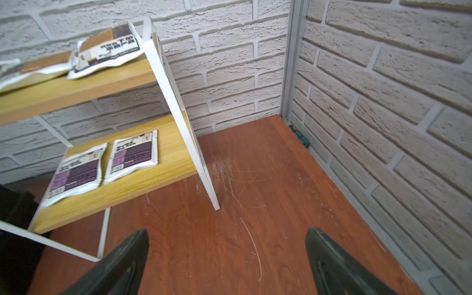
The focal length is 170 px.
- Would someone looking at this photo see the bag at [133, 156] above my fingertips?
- Yes
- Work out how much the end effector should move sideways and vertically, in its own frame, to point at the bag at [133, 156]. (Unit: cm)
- 18.7 cm left, 7.6 cm down
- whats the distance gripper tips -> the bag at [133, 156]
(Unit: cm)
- Roughly 29.6 cm
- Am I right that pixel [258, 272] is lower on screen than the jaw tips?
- Yes
